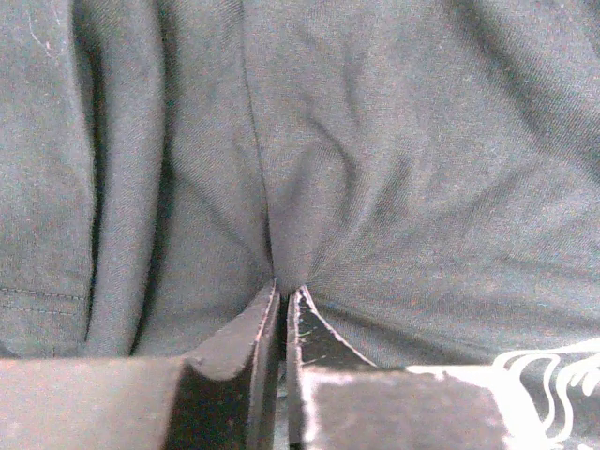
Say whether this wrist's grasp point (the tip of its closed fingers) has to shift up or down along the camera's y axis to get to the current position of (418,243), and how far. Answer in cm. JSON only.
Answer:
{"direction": "up", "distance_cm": 1.9}

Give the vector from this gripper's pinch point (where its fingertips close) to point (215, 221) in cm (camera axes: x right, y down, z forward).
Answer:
(-2.6, -2.7, -1.2)

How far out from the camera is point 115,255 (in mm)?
126

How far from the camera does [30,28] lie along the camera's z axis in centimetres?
10.9

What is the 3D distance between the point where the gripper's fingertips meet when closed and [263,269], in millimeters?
14

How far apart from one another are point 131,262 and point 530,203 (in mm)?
147

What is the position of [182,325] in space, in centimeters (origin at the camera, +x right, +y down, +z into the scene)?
(-4.7, 3.7, 13.9)

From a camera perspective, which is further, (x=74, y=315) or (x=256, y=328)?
(x=74, y=315)

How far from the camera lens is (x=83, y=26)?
11.2 cm

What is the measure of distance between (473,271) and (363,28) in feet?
0.315

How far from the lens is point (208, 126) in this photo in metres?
0.127

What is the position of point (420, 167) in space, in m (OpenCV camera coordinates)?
(0.041, -0.022, 0.131)

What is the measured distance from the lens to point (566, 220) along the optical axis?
137mm

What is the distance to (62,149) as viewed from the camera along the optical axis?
12.3 centimetres

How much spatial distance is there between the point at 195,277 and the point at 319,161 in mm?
64

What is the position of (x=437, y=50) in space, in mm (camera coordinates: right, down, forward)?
(44, -60, 122)

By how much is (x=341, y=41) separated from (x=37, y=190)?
4.52 inches

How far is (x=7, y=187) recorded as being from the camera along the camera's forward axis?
12.2 cm

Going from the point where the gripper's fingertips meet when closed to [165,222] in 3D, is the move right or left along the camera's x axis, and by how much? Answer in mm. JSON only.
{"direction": "left", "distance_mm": 44}

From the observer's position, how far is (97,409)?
3.5cm

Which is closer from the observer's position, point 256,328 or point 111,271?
point 256,328

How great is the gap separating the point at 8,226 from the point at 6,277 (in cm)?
1.8

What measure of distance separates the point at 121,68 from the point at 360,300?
4.52 inches

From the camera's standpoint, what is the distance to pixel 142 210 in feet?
0.414

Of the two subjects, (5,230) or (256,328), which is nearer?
(256,328)
